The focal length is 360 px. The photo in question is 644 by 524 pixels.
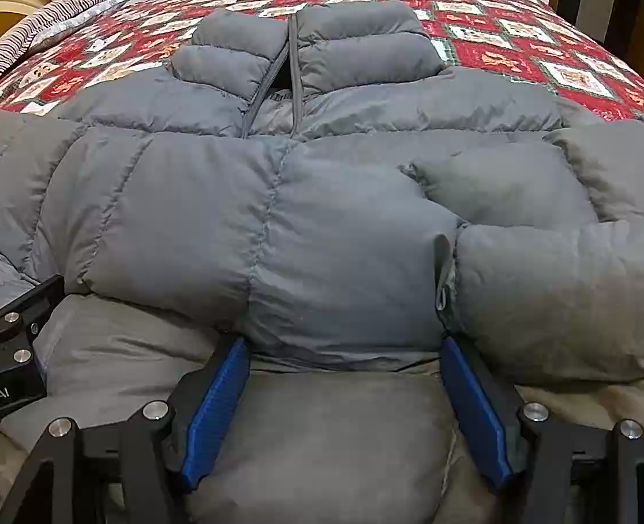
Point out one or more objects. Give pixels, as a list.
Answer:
- striped pillow (18,40)

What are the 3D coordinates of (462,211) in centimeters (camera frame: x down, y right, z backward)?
(-1.7, 4.7, -11.2)

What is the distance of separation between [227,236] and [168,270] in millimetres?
23

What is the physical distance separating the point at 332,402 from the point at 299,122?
0.500 feet

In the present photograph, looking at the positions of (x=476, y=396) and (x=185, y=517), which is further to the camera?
(x=476, y=396)

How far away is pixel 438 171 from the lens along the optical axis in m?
0.122

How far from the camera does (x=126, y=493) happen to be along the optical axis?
1.83 inches

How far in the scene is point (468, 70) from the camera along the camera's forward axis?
0.647 feet

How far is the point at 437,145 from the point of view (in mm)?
143

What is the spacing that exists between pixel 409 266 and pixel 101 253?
0.359 ft

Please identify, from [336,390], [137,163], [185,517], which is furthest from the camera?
[137,163]

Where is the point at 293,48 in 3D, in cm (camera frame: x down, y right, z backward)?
(-13.6, -2.0, -19.8)

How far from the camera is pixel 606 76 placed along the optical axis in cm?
28.8

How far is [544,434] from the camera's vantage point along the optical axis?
5.8 centimetres

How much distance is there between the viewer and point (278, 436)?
8.3 centimetres

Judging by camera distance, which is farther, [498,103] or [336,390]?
[498,103]

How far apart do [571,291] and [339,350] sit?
0.069 meters

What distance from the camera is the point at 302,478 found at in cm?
7.2
